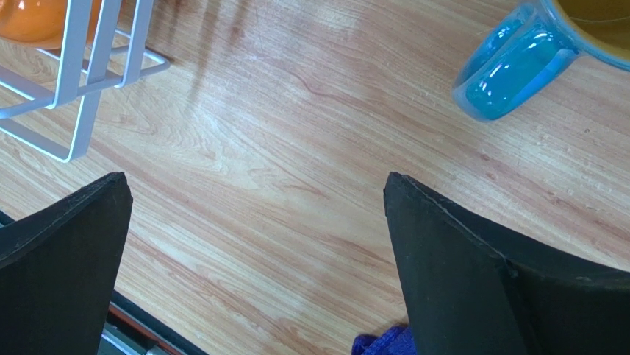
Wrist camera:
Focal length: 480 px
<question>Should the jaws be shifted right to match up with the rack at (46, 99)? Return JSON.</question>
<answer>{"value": false}</answer>
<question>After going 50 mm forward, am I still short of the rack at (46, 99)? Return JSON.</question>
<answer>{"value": true}</answer>
